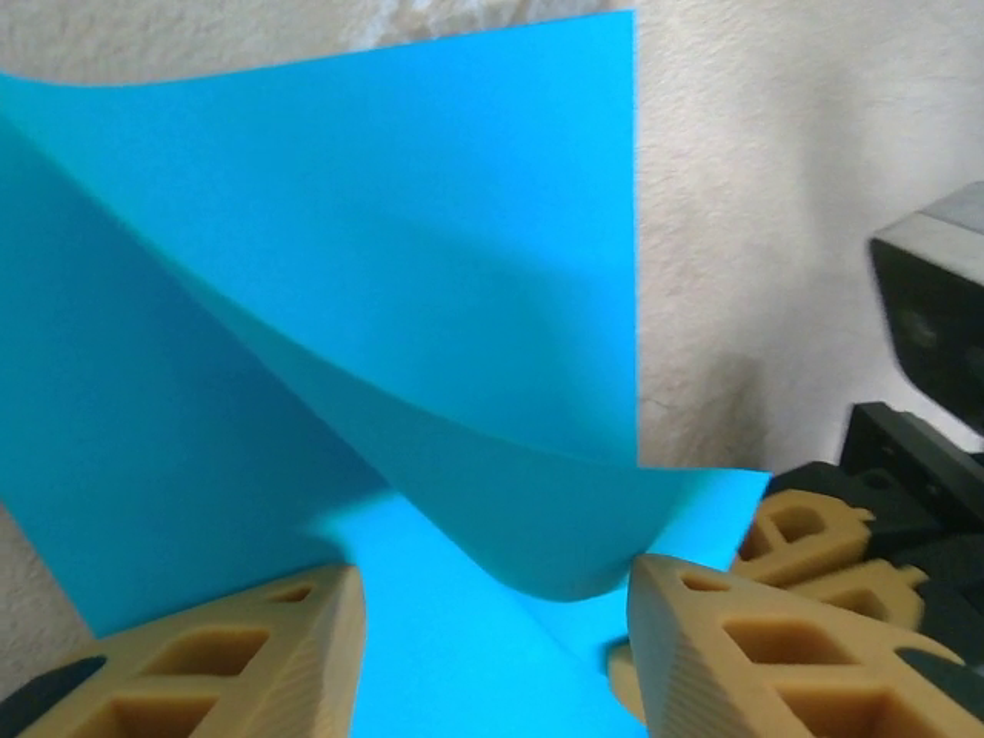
how should the end effector move to reach the kite-shaped turquoise paper plane, relative to itself left: 2.2 centimeters, then up: 4.5 centimeters, then forward: 0.4 centimeters
